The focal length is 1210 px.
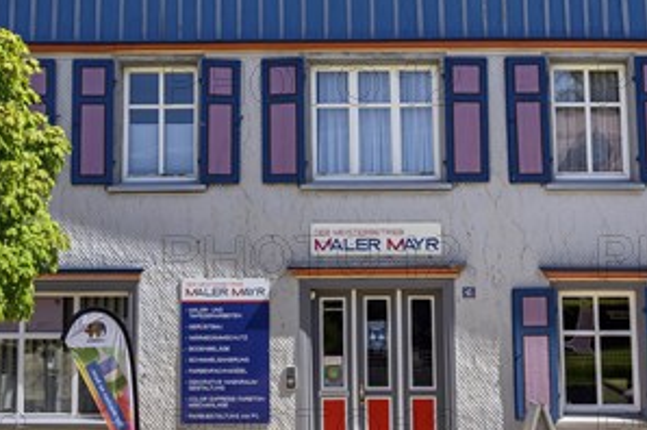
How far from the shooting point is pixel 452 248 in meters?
13.3

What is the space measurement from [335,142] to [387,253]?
1.41 m

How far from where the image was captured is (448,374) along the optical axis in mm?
13223

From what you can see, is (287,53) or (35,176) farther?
(287,53)

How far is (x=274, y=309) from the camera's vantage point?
13.2m

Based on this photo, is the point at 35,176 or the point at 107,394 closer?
the point at 35,176

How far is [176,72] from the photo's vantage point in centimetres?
1373

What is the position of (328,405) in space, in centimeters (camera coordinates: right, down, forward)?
(6, 207, 1332)

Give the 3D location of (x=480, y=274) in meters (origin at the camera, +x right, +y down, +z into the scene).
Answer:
(1.72, 0.65, 13.20)

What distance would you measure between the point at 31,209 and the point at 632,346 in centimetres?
706

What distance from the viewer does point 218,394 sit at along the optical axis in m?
13.1

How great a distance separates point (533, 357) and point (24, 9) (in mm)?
6863

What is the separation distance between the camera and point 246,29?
13.6m

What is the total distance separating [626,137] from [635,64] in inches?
33.1

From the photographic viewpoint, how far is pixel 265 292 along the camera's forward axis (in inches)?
522

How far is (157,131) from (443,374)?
4196 millimetres

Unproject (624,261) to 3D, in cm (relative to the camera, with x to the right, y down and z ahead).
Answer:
(331, 52, 1321)

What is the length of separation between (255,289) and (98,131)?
8.15 feet

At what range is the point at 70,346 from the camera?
13.2 metres

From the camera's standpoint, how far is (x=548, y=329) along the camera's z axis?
1308 centimetres

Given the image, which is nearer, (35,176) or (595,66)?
(35,176)
